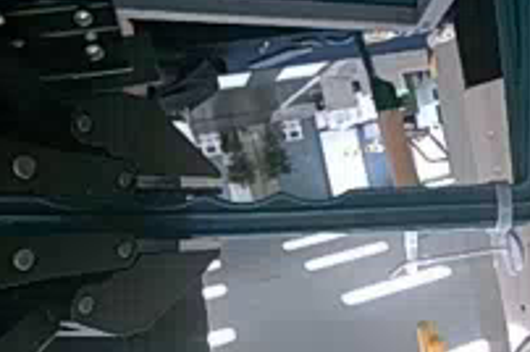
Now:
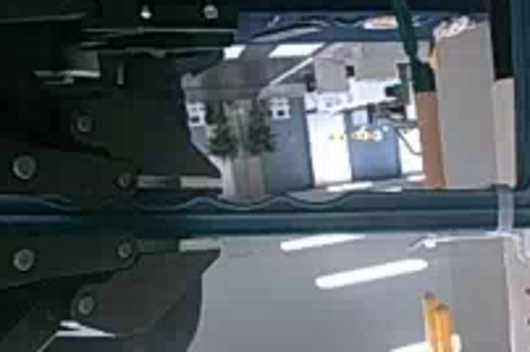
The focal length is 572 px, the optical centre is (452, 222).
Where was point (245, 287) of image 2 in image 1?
[271, 311]
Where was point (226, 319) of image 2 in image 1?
[255, 344]
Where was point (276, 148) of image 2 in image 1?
[293, 169]
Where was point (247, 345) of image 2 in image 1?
out of view
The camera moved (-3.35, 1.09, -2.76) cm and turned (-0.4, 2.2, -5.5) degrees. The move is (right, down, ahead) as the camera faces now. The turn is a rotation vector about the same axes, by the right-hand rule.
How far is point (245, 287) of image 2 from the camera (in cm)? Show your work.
In image 1: (271, 311)
Lens distortion: small
With the camera's turn undone = (271, 311) rotated by (0.4, -2.2, 5.5) degrees = (239, 289)
Parallax in x = 239 - 245 = -6 px, too small to triangulate
Estimated depth ≈ 423.8 cm
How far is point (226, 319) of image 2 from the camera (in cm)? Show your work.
In image 1: (255, 344)
Lens distortion: small
With the camera's turn undone = (255, 344) rotated by (0.4, -2.2, 5.5) degrees = (220, 321)
Parallax in x = 220 - 226 = -6 px, too small to triangulate
Estimated depth ≈ 399.1 cm
